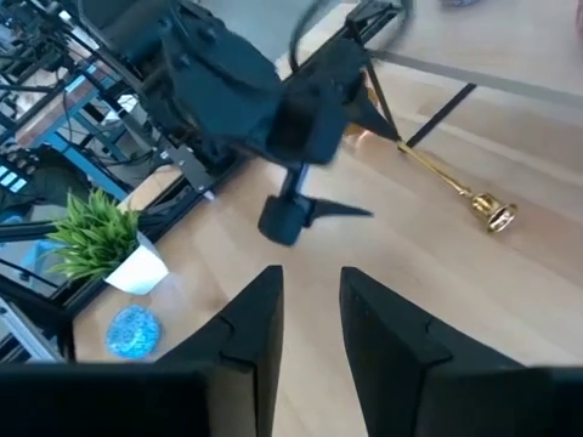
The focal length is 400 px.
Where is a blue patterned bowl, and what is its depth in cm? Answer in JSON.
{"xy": [132, 331], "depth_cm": 47.0}
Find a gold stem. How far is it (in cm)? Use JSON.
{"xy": [463, 189], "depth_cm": 39.6}
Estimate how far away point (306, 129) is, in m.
0.289
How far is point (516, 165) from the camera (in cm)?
38.4
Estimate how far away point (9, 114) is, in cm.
167.8
